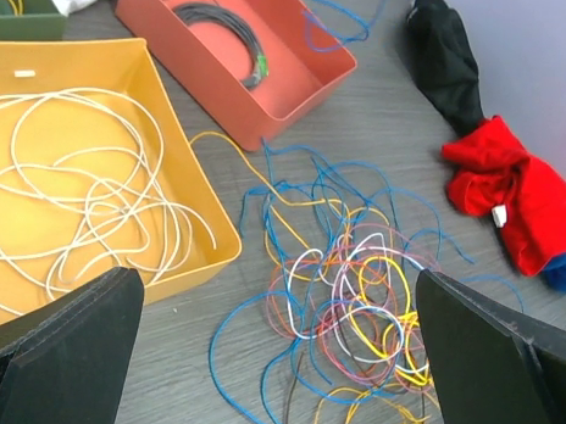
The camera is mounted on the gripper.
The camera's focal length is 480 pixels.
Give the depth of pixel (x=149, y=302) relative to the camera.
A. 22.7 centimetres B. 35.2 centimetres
B.
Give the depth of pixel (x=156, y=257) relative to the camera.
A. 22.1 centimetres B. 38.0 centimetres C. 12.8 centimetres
B.
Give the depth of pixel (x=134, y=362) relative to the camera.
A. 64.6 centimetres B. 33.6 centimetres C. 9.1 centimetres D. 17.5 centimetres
B.
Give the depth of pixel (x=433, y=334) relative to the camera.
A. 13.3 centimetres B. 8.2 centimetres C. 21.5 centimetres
A.
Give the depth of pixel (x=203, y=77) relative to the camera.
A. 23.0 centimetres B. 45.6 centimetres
B.
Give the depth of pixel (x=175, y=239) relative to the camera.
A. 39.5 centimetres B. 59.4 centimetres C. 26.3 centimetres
A.
